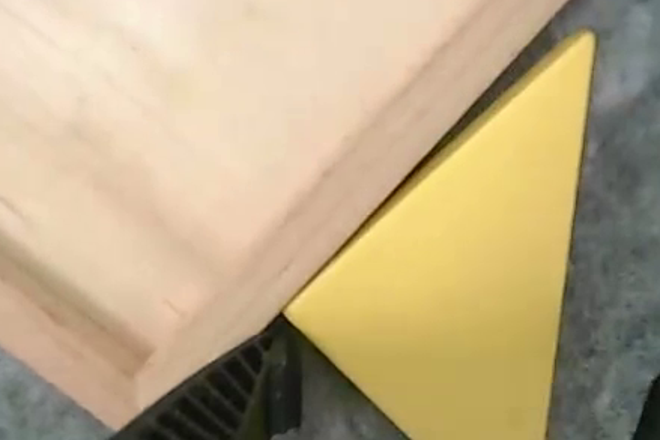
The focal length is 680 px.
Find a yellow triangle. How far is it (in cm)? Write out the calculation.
Location: (436, 307)
Endpoints: (331, 262), (562, 291)
Size in the image = √((562 − 331)² + (291 − 262)²) = 233 px
Physical size ≈ 4.6 cm
Distance = focal length × physical size ÷ size in the image = 680 × 4.6 ÷ 233 = 13.4 cm
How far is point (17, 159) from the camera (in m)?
0.13
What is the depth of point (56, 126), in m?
0.13
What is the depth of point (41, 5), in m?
0.12
